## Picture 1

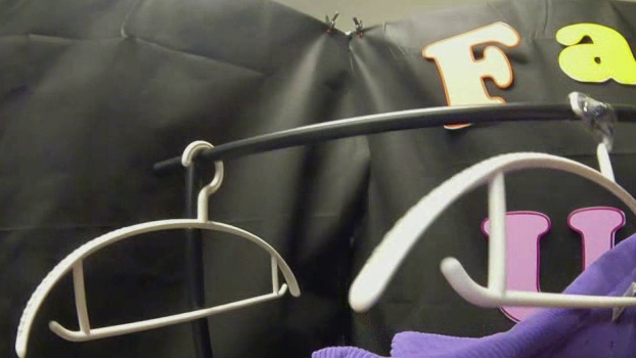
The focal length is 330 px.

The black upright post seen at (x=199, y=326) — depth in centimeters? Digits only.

26.0

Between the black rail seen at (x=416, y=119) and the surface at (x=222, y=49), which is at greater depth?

surface at (x=222, y=49)

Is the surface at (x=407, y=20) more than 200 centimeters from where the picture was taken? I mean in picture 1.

nope

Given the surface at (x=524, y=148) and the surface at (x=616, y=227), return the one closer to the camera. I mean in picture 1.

surface at (x=616, y=227)

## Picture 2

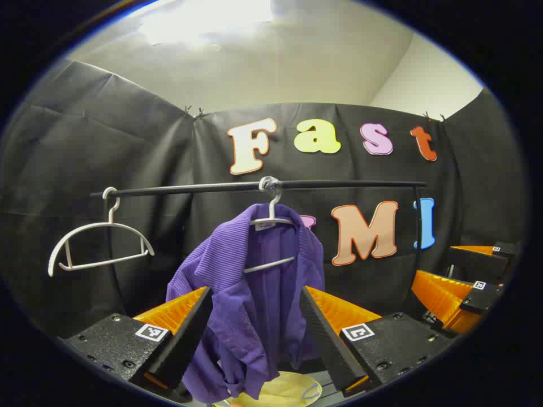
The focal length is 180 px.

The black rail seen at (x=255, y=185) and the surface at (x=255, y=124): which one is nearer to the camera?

black rail seen at (x=255, y=185)

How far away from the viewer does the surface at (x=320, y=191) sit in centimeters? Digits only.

74.3

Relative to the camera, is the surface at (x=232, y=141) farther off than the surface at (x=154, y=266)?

yep

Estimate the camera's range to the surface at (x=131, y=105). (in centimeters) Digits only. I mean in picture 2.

50.0

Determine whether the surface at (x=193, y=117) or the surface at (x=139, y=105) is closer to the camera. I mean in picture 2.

surface at (x=139, y=105)

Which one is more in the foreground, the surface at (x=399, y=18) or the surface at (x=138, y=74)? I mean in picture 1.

surface at (x=138, y=74)

